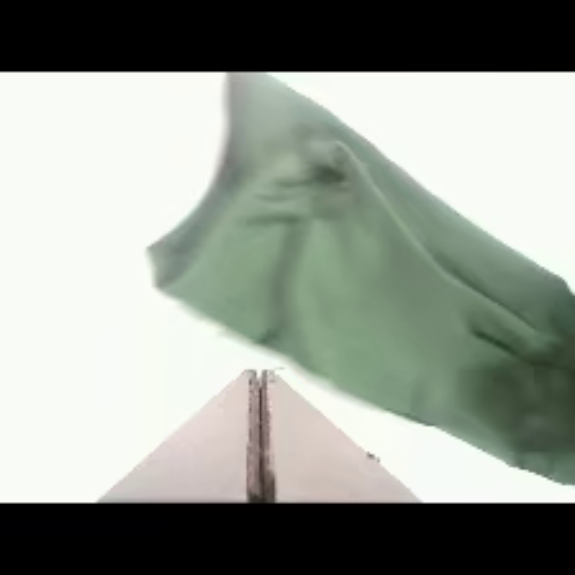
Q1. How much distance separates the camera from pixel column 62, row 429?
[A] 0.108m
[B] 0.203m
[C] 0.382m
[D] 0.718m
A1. [C]

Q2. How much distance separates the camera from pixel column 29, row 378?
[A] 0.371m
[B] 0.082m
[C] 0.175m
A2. [A]

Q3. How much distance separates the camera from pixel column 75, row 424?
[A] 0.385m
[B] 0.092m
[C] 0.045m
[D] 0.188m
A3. [A]

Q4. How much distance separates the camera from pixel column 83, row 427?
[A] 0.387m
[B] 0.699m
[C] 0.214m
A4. [A]

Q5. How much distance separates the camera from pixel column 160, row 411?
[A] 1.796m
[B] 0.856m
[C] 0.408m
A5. [C]

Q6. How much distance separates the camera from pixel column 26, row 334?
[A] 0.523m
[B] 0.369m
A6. [B]

